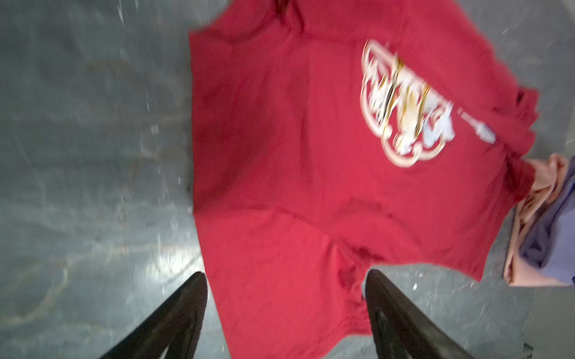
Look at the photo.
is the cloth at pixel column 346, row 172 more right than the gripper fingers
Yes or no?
yes
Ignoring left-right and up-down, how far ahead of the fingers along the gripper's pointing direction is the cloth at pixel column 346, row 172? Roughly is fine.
5 in
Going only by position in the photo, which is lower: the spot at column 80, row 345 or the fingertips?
the spot at column 80, row 345
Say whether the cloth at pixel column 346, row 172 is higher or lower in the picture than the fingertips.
higher
